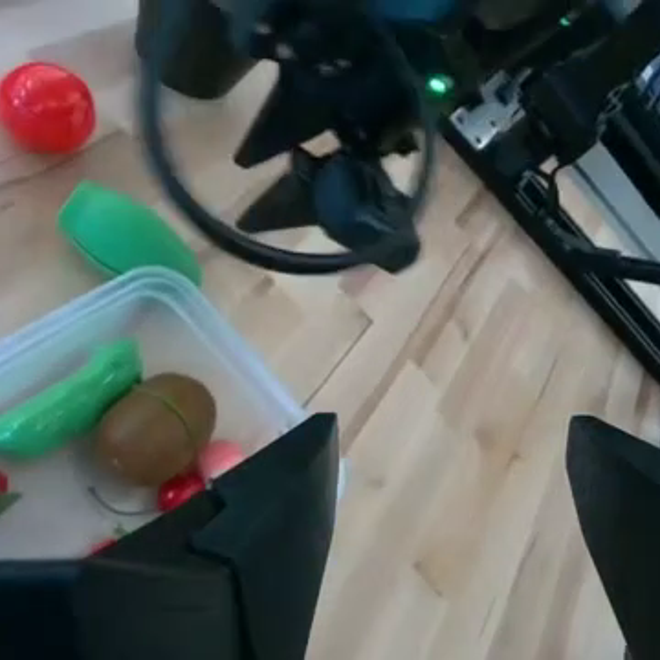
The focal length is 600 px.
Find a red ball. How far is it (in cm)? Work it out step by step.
Position in the image: (43, 94)
Edge pixels: (44, 63), (44, 153)
Size in pixels = 153 - 63 = 90 px
Physical size ≈ 5.4 cm
Distance = focal length × physical size / size in pixels = 600 × 5.4 / 90 = 36.0 cm
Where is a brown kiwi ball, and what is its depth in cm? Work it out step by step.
Position in the image: (153, 431)
Edge pixels: (120, 476), (193, 379)
Size in pixels = √((193 - 120)² + (476 - 379)²) = 121 px
Physical size ≈ 6.2 cm
Distance = focal length × physical size / size in pixels = 600 × 6.2 / 121 = 30.7 cm
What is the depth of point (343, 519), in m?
0.408
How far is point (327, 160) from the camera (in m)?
0.271
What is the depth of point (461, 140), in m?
0.672
